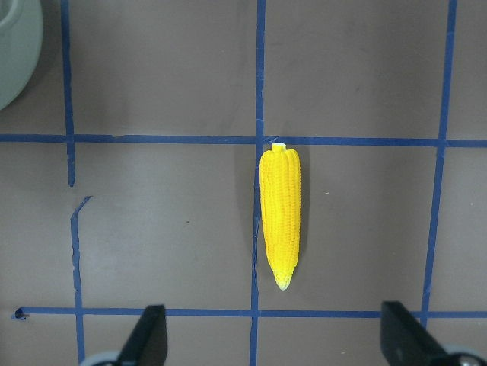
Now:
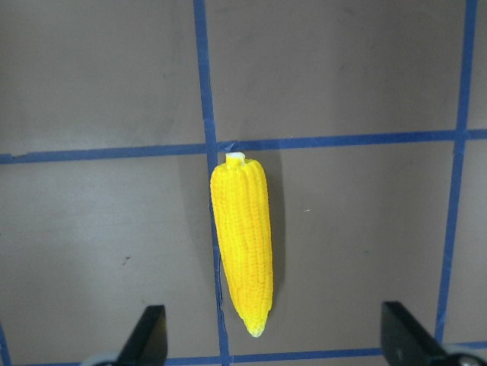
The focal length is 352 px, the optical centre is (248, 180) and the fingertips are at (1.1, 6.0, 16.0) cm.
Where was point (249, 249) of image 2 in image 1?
[285, 212]
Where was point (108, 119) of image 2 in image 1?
[187, 114]
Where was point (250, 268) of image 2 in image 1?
[285, 227]
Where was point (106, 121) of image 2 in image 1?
[185, 116]
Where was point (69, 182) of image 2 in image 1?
[151, 159]
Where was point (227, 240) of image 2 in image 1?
[269, 205]
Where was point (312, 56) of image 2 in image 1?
[336, 79]
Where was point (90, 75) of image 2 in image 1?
[177, 83]
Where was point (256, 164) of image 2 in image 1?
[294, 151]
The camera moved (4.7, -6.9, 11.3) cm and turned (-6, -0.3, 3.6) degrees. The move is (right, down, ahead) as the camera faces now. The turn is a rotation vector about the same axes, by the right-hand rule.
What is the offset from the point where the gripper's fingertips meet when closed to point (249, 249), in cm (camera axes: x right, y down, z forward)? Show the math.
Same point in image 1: (285, 212)
Lens distortion: small
Without the rotation = (285, 212) rotated by (6, 0.3, -3.6) degrees = (288, 173)
Disparity in y = 173 − 249 = -76 px
Pixels from centre = 173 − 180 = -7 px
Depth = (focal length × move down − pixels from centre × move ahead) ÷ disparity = (352 × (-6.9) − (-7) × 11.3) ÷ (-76) = (-2428.8 − (-79.1)) ÷ (-76) = -2349.7 ÷ (-76) = 30.9 cm
Right of the camera = (x − centre x) × depth ÷ focal length = (249 − 248) × 30.9 ÷ 352 = 0.1 cm
Down from the camera = (y − centre y) × depth ÷ focal length = (249 − 180) × 30.9 ÷ 352 = 6.1 cm
From the fingertips = (right, down, depth) − fingertips = (0.1, 6.1, 30.9) − (1.1, 6.0, 16.0) = (-1.0, 0.1, 14.9) cm
Would closing now pinch that exact spot? no
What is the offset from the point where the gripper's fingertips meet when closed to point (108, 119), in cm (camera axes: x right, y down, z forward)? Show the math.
Same point in image 1: (187, 114)
Lens distortion: small
Without the rotation = (187, 114) rotated by (6, 0.3, -3.6) degrees = (182, 79)
Disparity in x = 182 − 108 = 74 px
Pixels from centre = 182 − 248 = -66 px
Depth = (focal length × move right − pixels from centre × move ahead) ÷ disparity = (352 × 4.7 − (-66) × 11.3) ÷ 74 = (1654.4 − (-745.8)) ÷ 74 = 2400.2 ÷ 74 = 32.4 cm
Right of the camera = (x − centre x) × depth ÷ focal length = (108 − 248) × 32.4 ÷ 352 = -12.9 cm
Down from the camera = (y − centre y) × depth ÷ focal length = (119 − 180) × 32.4 ÷ 352 = -5.6 cm
From the fingertips = (right, down, depth) − fingertips = (-12.9, -5.6, 32.4) − (1.1, 6.0, 16.0) = (-14.0, -11.6, 16.4) cm
Would closing now pinch that exact spot? no
